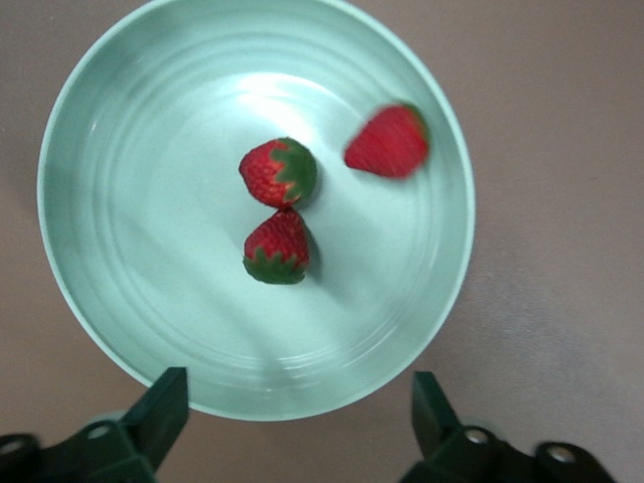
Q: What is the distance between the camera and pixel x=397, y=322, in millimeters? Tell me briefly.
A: From the lens, pixel x=397, y=322 is about 194 mm away.
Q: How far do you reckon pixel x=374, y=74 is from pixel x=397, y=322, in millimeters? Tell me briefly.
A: The estimated distance from pixel x=397, y=322 to pixel x=374, y=74 is 117 mm.
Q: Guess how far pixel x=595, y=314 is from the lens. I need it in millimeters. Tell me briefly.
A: Pixel x=595, y=314 has a depth from the camera of 203 mm.
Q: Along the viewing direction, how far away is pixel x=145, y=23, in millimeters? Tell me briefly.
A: From where the picture was taken, pixel x=145, y=23 is about 165 mm away.
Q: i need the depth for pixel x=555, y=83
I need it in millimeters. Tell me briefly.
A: The range from the camera to pixel x=555, y=83 is 181 mm.
